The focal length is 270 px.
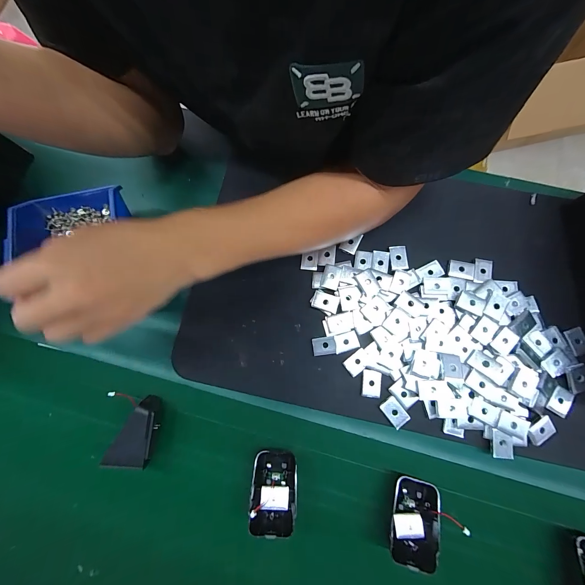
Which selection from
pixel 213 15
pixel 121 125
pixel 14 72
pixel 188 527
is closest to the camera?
pixel 213 15

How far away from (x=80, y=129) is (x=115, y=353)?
0.23 metres

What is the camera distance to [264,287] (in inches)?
12.53

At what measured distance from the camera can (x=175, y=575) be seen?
0.42 m

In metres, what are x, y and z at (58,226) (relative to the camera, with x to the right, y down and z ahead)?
(-0.271, -0.076, 0.321)

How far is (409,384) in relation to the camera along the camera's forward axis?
0.27m

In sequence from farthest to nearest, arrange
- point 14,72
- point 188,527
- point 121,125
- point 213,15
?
point 188,527 > point 121,125 > point 14,72 > point 213,15

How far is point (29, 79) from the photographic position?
20.4cm

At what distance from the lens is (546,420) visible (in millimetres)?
262

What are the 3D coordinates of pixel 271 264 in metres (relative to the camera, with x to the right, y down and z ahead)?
(-0.025, -0.033, 0.323)

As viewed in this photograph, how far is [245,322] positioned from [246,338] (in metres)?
0.02

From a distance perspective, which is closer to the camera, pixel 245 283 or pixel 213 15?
pixel 213 15

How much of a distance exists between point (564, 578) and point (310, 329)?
0.34 m

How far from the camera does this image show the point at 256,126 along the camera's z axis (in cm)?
24.1

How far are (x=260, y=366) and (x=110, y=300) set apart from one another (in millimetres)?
157

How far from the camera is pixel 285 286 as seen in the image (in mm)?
316

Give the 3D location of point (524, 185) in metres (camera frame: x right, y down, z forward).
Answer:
(0.286, -0.132, 0.325)

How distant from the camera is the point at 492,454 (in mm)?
260

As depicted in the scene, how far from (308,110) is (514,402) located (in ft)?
1.08

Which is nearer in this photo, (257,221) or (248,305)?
(257,221)

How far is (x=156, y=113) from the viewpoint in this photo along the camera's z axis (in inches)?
11.47

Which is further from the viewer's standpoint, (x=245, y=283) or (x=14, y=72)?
(x=245, y=283)

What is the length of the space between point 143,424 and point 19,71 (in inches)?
11.89
